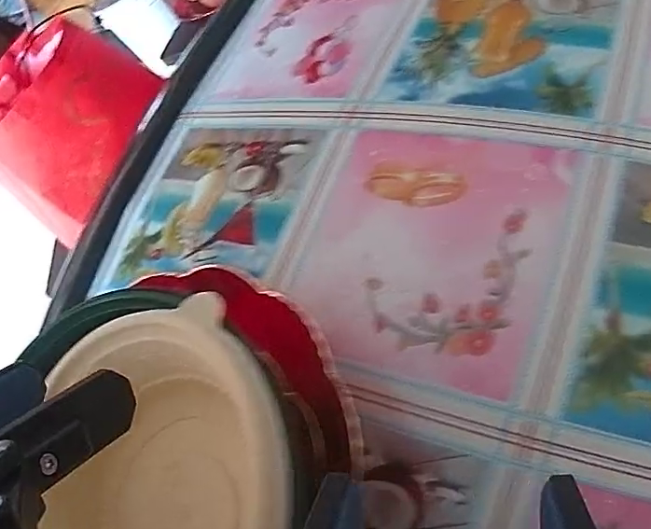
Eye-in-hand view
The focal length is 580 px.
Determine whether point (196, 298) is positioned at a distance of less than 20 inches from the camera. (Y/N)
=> Y.
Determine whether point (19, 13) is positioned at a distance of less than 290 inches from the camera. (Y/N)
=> Y.
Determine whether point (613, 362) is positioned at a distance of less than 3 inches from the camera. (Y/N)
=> N.
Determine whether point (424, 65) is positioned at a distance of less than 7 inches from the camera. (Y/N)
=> N.
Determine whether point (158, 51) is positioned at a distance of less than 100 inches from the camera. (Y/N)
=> Y.
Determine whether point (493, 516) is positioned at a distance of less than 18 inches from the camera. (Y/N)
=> Y.
